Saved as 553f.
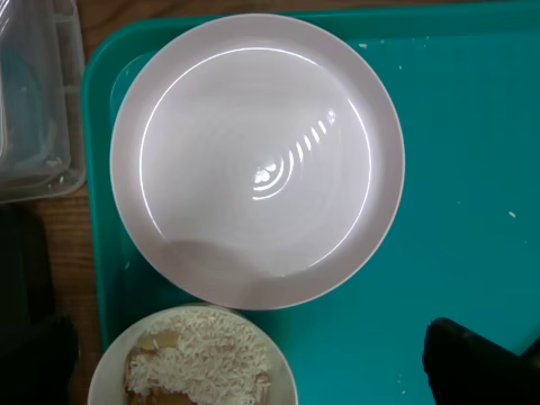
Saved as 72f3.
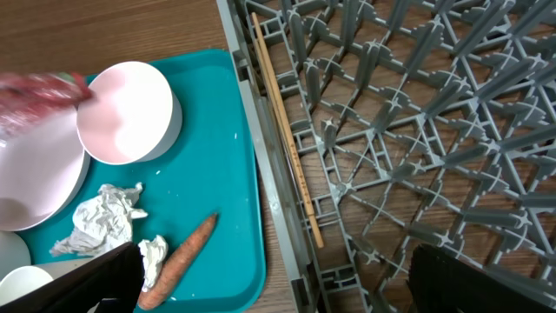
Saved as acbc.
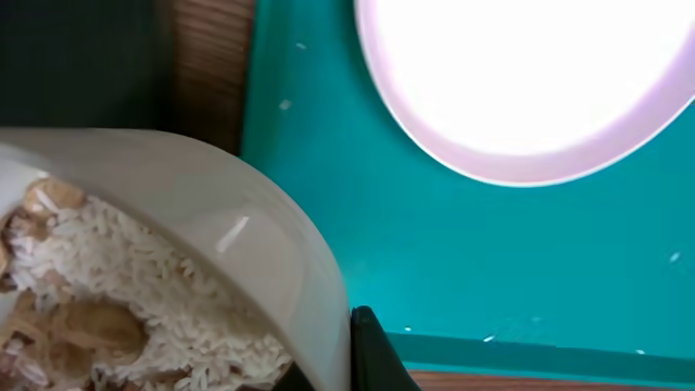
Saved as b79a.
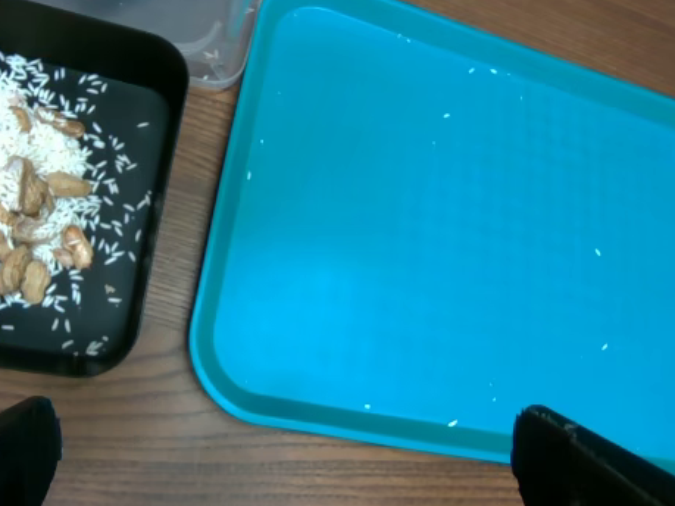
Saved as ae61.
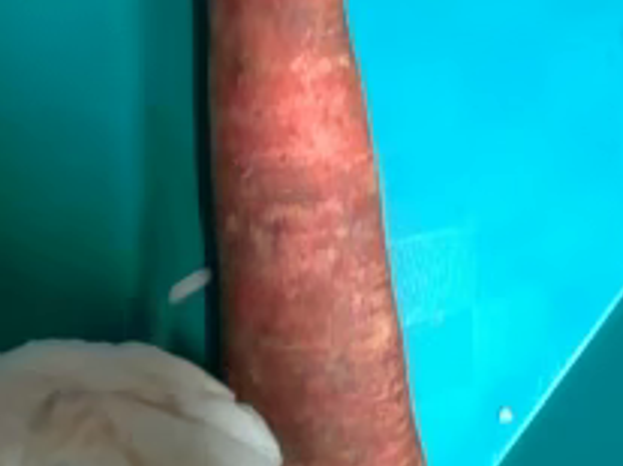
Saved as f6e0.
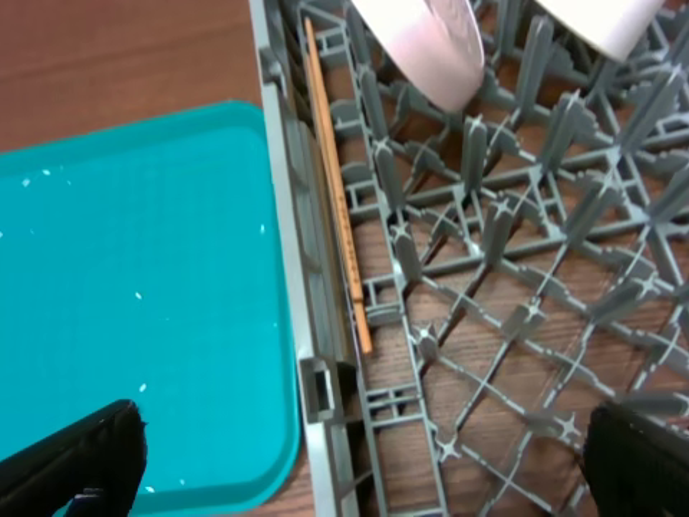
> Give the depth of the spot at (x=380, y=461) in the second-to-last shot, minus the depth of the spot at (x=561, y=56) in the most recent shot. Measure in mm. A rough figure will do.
-211 mm
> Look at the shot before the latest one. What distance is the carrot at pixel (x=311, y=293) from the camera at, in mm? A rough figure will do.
around 108 mm
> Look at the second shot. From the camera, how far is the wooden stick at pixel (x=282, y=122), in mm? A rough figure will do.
around 297 mm
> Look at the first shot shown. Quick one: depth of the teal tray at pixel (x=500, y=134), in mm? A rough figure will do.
around 268 mm
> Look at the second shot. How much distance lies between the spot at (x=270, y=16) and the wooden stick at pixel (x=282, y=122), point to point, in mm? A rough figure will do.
around 136 mm
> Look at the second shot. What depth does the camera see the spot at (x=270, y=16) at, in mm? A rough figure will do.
around 335 mm
